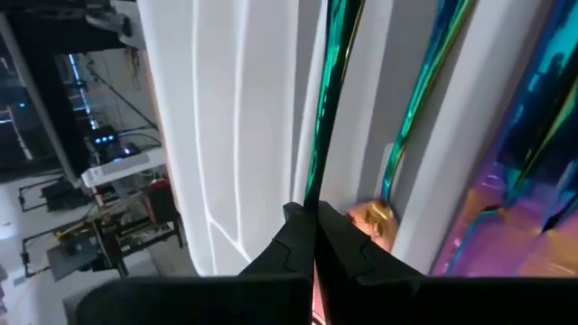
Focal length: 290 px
Compare the point at x=123, y=174 with the point at x=84, y=227: which one is closer to the camera?

The point at x=123, y=174

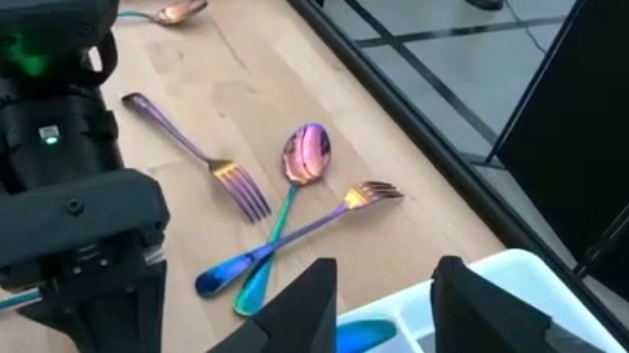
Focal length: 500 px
Compare the point at x=196, y=53 with the point at x=227, y=238: which one is closer to the camera?

The point at x=227, y=238

